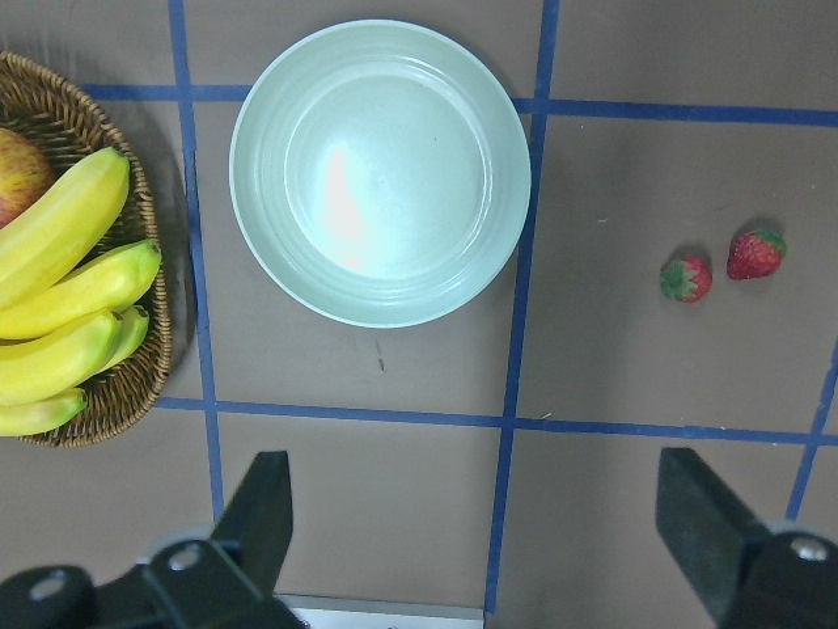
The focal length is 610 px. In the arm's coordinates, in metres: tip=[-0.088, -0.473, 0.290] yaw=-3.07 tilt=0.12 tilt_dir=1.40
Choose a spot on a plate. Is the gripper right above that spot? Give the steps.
Plate: at (380, 156)
Going straight down, the gripper lands at: (465, 242)
Error right in the picture ≈ -0.058 m
Error up in the picture ≈ 0.058 m
Picture right, in the arm's axes = (cos(yaw), sin(yaw)) = (cos(-3.07), sin(-3.07)) = (-0.997, -0.072)
Picture up, in the arm's axes = (-sin(yaw), cos(yaw)) = (0.072, -0.997)
Move = error right · picture right + error up · picture up = -0.058 · (-0.997, -0.072) + 0.058 · (0.072, -0.997) = (0.062, -0.054) m
Target = tip + move = (-0.088, -0.473) + (0.062, -0.054) = (-0.026, -0.527) m
Length of the move = √(0.062² + (-0.054)²) = 0.082 m
Lined up (within 0.02 m)? 0.082 ≥ 0.02, so no
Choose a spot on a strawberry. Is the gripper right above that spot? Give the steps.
Strawberry: at (757, 252)
Going straight down, the gripper lands at: (465, 242)
Error right in the picture ≈ 0.190 m
Error up in the picture ≈ -0.005 m
Picture right, in the arm's axes = (cos(yaw), sin(yaw)) = (cos(-3.07), sin(-3.07)) = (-0.997, -0.072)
Picture up, in the arm's axes = (-sin(yaw), cos(yaw)) = (0.072, -0.997)
Move = error right · picture right + error up · picture up = 0.190 · (-0.997, -0.072) + (-0.005) · (0.072, -0.997) = (-0.190, -0.009) m
Target = tip + move = (-0.088, -0.473) + (-0.190, -0.009) = (-0.278, -0.482) m
Length of the move = √((-0.190)² + (-0.009)²) = 0.190 m
Lined up (within 0.02 m)? 0.190 ≥ 0.02, so no
